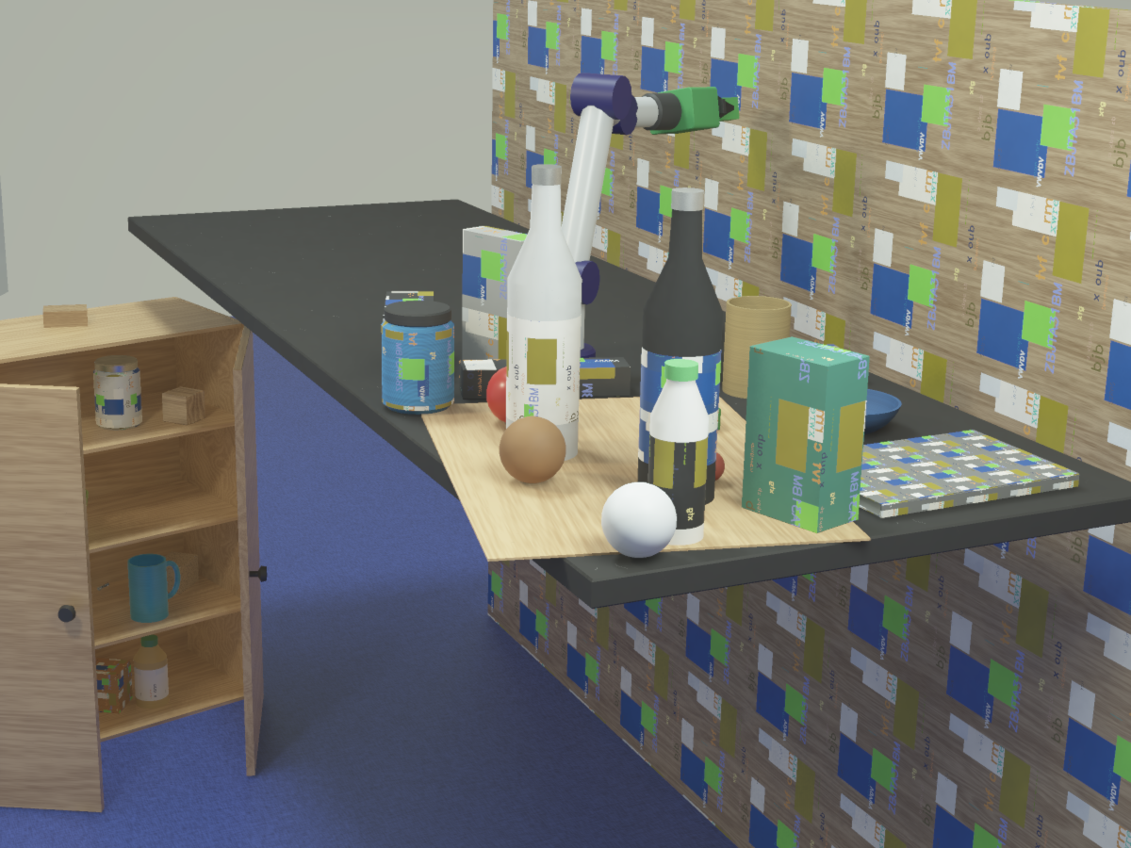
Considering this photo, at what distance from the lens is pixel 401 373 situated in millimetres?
1981

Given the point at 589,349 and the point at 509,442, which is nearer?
the point at 509,442

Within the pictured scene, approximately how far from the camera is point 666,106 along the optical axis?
7.772 ft

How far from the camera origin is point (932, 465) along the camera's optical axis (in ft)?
5.930

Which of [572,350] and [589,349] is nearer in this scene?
[572,350]

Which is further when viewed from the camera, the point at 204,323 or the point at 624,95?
the point at 204,323

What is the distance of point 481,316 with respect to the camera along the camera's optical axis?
217.1cm

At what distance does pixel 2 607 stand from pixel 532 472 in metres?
1.386

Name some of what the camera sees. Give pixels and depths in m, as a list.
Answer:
- book (952,473): 1.785 m
- mug (747,331): 2.075 m

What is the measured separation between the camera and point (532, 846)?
9.261ft

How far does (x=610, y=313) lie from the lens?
8.257 ft

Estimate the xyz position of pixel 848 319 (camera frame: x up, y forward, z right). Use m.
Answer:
(0.140, 2.396, 0.382)

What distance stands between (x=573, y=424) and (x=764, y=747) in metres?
1.052

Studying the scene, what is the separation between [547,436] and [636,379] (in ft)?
1.481

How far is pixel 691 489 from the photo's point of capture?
62.85 inches

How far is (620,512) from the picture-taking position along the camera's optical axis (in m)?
1.545

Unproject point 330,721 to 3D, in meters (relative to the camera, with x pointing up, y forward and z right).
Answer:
(-0.542, 3.236, -0.428)

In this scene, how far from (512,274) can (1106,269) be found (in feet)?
2.152
